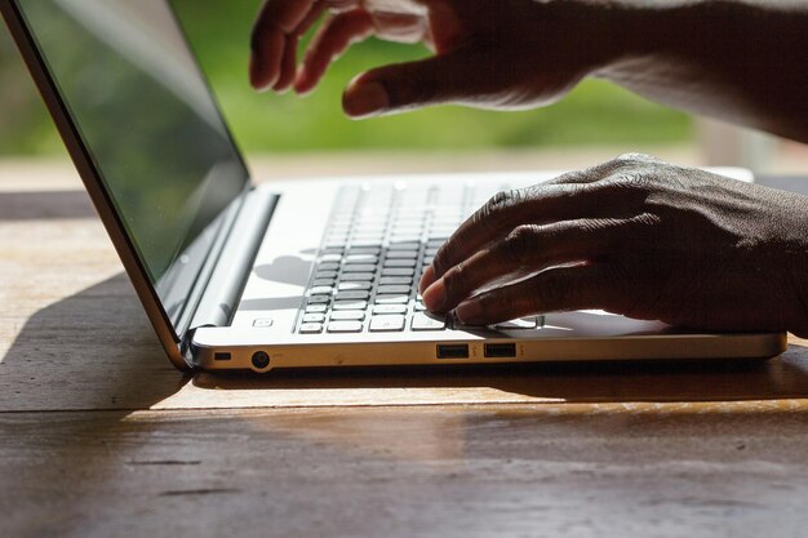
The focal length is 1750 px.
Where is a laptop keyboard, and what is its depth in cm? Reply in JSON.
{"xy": [385, 259], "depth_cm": 80.4}
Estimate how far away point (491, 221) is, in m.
0.733
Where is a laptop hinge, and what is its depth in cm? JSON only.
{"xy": [234, 262], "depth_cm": 80.8}
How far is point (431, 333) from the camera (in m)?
0.715
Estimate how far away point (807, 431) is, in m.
0.668
